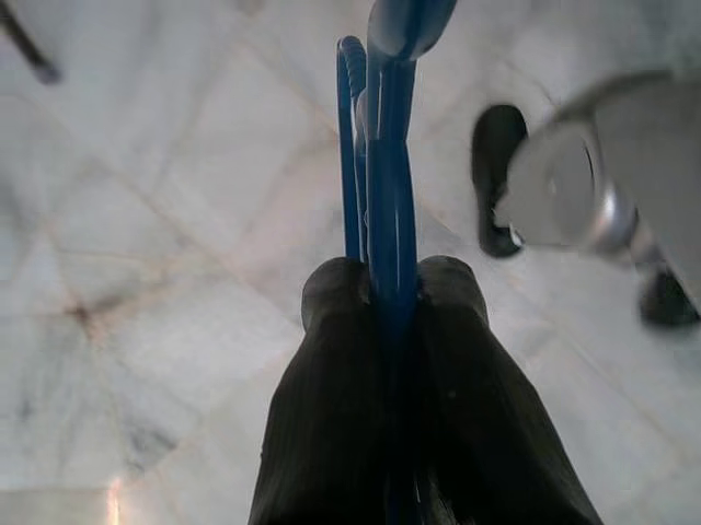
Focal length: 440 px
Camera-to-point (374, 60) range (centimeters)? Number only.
7.0

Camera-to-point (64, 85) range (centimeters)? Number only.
58.9

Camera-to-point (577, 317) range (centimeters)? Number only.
58.8

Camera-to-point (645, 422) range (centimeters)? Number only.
60.2

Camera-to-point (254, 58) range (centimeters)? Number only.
54.6

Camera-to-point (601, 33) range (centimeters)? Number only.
50.2

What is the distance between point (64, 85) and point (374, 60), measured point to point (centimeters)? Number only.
68.4

